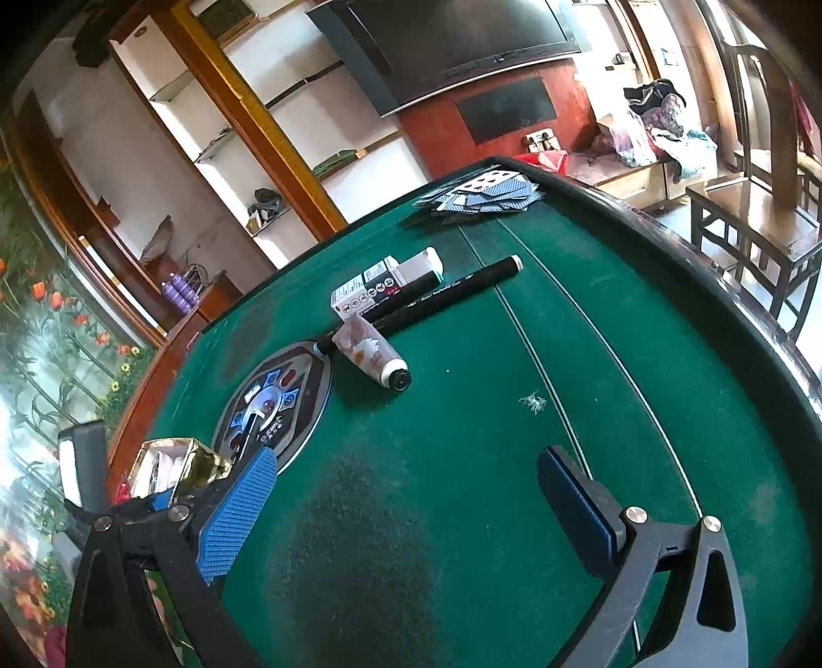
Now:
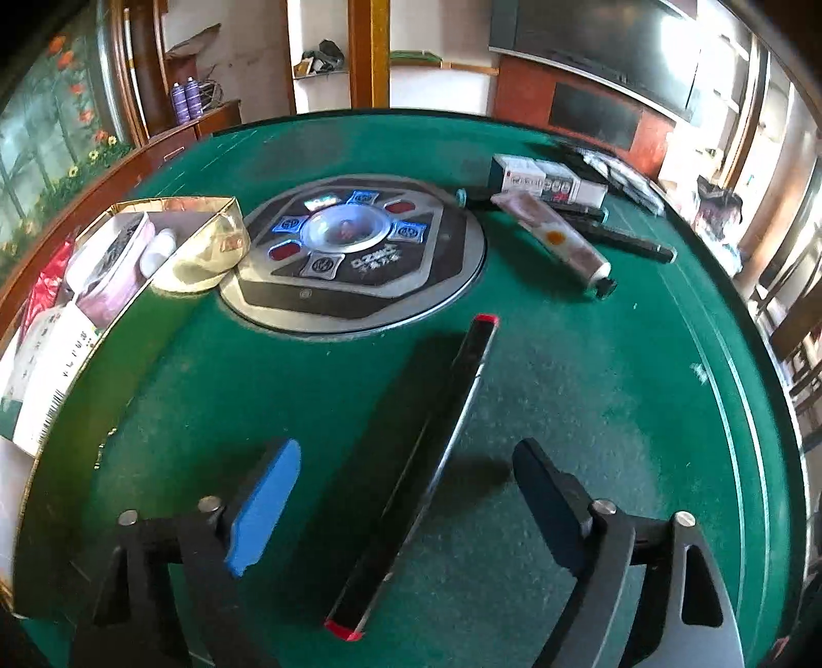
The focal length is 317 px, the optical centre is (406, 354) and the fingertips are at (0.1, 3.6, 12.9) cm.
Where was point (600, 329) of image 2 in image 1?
[398, 421]
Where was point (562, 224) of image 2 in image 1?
[366, 338]
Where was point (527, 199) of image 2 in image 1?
[354, 322]
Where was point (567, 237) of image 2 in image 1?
[365, 351]
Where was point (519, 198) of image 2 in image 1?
[349, 324]
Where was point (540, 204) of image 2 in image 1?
[361, 321]
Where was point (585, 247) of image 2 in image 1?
[376, 353]
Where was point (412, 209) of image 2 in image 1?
[293, 377]
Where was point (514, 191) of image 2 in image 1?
[347, 319]
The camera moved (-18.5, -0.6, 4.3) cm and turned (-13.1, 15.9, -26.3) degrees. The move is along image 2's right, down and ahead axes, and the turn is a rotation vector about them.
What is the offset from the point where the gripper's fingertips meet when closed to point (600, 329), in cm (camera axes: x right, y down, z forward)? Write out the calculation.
Same point in image 1: (398, 421)
Lens distortion: too large to triangulate
Depth ~ 16.2 cm
Right of the camera ~ 11.6 cm
Down from the camera ~ -1.5 cm
Offset = (right, down, depth) - fingertips = (11.6, -1.5, 16.2) - (0.1, 3.6, 12.9) = (11.5, -5.1, 3.3) cm
Between the fingers? no
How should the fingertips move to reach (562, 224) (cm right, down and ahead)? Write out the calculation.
Same point in image 1: (366, 338)
Lens distortion: too large to triangulate
Depth ~ 18.8 cm
Right of the camera ~ 10.9 cm
Down from the camera ~ -9.1 cm
Offset = (right, down, depth) - fingertips = (10.9, -9.1, 18.8) - (0.1, 3.6, 12.9) = (10.8, -12.7, 5.9) cm
Between the fingers? no
